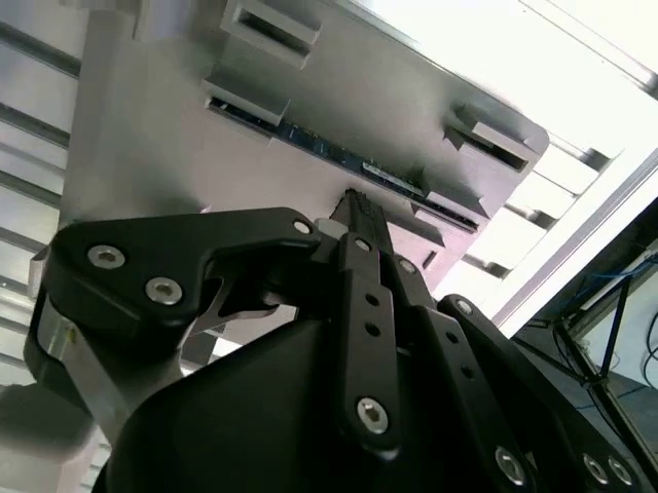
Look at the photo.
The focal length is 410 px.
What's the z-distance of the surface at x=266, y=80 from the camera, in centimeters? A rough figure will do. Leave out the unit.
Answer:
19
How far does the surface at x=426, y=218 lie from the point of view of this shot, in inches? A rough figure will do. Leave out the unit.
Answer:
8
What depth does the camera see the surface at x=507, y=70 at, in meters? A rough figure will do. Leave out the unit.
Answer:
0.19
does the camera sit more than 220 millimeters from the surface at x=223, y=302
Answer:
No
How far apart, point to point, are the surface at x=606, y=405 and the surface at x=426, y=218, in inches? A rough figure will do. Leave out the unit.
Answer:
42
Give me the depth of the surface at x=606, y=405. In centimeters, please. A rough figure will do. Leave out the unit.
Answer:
96
